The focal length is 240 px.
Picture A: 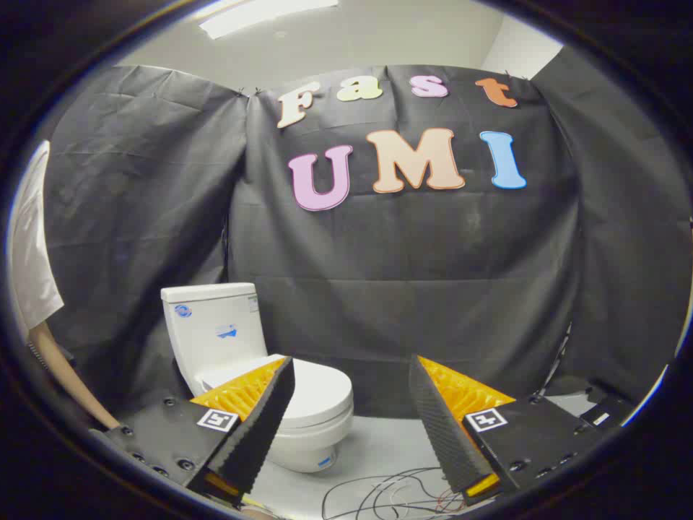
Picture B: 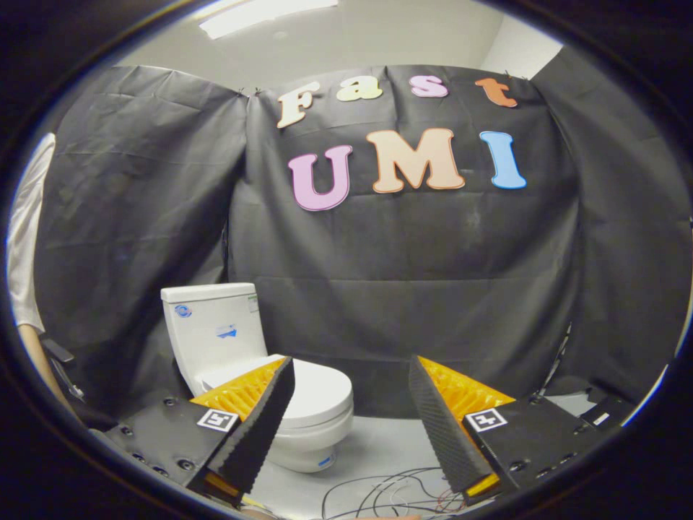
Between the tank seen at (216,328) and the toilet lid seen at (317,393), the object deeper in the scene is the tank.
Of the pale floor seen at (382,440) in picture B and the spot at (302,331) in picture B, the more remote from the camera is the spot at (302,331) in picture B.
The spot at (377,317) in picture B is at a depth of 32.5 inches.
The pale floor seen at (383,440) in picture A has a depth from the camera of 21.7 inches.
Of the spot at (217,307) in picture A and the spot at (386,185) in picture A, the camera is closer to the spot at (217,307) in picture A.
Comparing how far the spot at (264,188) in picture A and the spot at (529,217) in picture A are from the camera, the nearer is the spot at (529,217) in picture A.
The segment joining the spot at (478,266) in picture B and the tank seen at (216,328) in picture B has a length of 35.4 inches.
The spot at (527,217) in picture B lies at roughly 25.6 inches from the camera.
